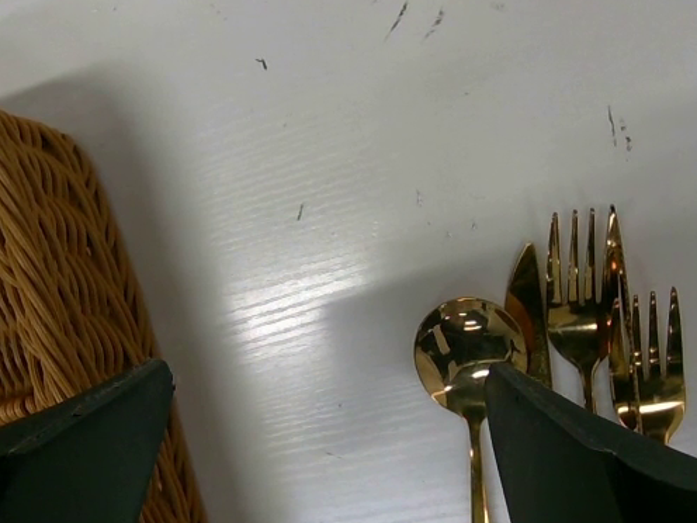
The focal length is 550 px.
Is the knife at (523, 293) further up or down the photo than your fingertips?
Up
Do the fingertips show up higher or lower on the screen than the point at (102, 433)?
Higher
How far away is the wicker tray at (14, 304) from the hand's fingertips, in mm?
Approx. 111 mm
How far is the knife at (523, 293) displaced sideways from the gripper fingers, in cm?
Right 6.9 cm
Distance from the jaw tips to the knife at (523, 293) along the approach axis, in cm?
Approx. 4.9 cm
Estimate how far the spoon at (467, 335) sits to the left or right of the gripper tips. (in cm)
Right 4.7 cm
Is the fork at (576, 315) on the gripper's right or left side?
Right
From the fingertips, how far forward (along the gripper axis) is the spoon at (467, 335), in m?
Approx. 0.034 m
